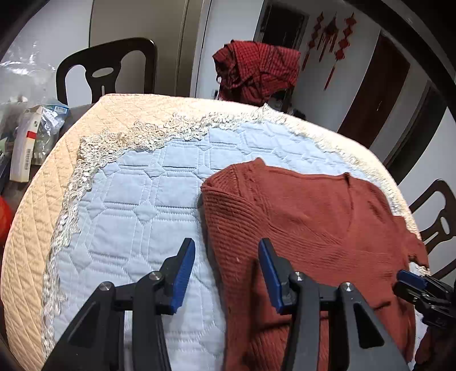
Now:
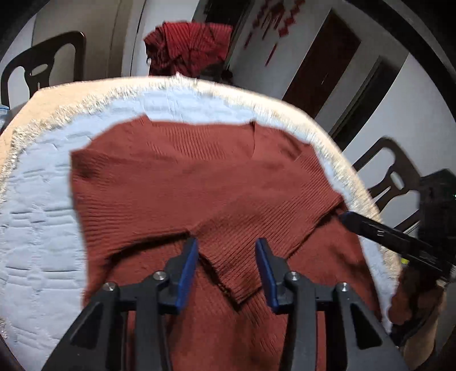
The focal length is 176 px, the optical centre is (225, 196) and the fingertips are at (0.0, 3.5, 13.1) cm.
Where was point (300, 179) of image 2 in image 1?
[394, 246]
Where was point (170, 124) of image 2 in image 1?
[284, 173]
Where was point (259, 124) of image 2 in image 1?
[351, 177]
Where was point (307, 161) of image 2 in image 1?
[396, 223]
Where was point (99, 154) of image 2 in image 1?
[229, 201]
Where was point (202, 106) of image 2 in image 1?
[301, 150]
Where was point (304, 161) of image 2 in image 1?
[393, 223]
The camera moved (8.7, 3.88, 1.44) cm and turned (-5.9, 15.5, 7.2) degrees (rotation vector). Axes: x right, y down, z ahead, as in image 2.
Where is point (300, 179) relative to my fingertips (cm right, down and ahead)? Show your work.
In image 1: (394, 246)
Lens distortion: too large to triangulate
Estimated depth ≈ 22.5 cm
Right of the camera ≈ 10.3 cm
Down from the camera ≈ -2.3 cm
Offset = (right, down, depth) - fingertips = (10.3, -2.3, 22.5) - (0.0, 3.5, 13.1) = (10.3, -5.8, 9.4) cm
If I closed now, would that point be between the fingertips? no
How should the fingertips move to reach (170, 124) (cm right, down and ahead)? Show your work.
In image 1: (284, 173)
Lens distortion: too large to triangulate
Estimated depth ≈ 22.4 cm
Right of the camera ≈ -7.8 cm
Down from the camera ≈ -10.1 cm
Offset = (right, down, depth) - fingertips = (-7.8, -10.1, 22.4) - (0.0, 3.5, 13.1) = (-7.8, -13.6, 9.3) cm
If I closed now, would that point be between the fingertips? no
